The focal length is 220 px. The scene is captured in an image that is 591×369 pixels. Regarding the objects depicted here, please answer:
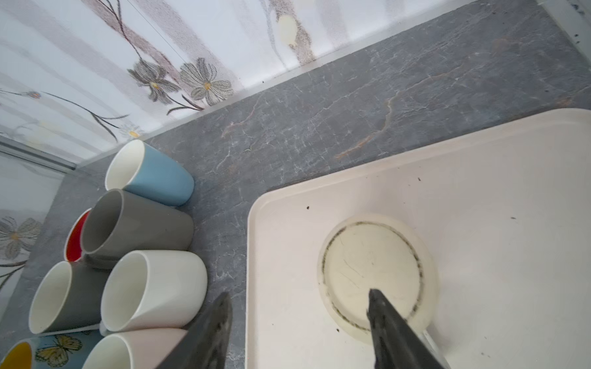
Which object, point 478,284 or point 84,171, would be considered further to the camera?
point 84,171

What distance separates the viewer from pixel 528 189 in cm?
20.3

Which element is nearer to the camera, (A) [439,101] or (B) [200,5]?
(A) [439,101]

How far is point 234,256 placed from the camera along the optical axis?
32.3 centimetres

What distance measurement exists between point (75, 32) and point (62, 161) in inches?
19.54

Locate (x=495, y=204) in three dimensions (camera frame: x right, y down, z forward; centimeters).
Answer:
(19.1, 1.8, 21.0)

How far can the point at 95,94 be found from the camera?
0.494m

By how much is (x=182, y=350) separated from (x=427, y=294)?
14.0 cm

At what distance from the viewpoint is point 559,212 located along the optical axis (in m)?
0.189

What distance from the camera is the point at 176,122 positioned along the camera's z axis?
55.2cm

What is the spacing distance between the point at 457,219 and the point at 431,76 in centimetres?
18.0

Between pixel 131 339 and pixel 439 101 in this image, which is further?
pixel 439 101

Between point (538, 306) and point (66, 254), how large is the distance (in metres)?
0.590

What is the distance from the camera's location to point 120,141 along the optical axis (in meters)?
0.629

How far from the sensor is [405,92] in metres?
0.295

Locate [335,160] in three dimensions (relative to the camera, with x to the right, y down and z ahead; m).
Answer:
(0.056, -0.032, 0.306)

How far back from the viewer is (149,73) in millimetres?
451

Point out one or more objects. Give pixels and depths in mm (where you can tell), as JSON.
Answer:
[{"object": "white mug", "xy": [157, 288], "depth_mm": 261}, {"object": "butterfly mug", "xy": [44, 357], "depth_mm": 257}, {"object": "blue mug", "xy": [157, 176], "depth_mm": 341}, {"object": "dark grey mug", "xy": [65, 296]}]
